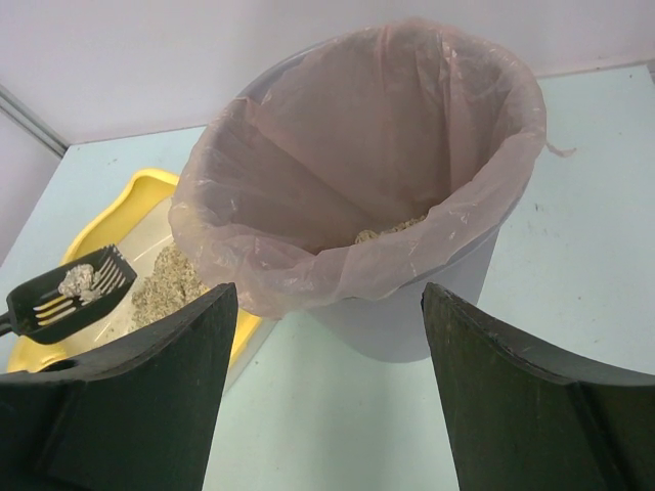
<question>Am I, at my fingertips, closer than 20 cm to the black slotted plastic scoop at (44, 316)? Answer yes or no.</question>
<answer>No.</answer>
